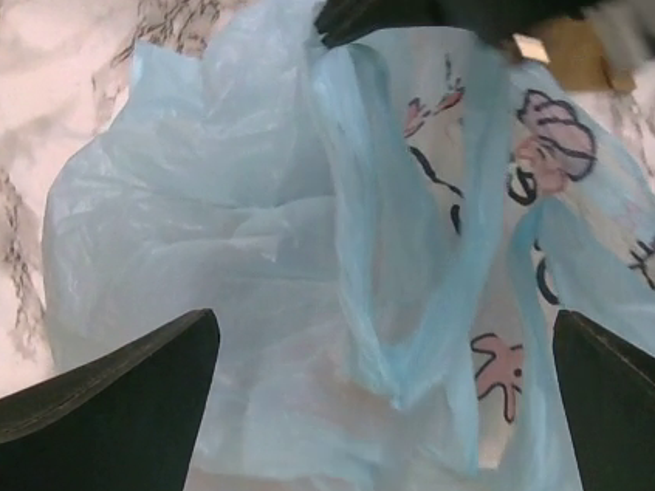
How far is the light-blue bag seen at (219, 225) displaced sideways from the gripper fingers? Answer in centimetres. left 6.5
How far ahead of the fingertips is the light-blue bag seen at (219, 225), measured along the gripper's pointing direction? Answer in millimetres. 73
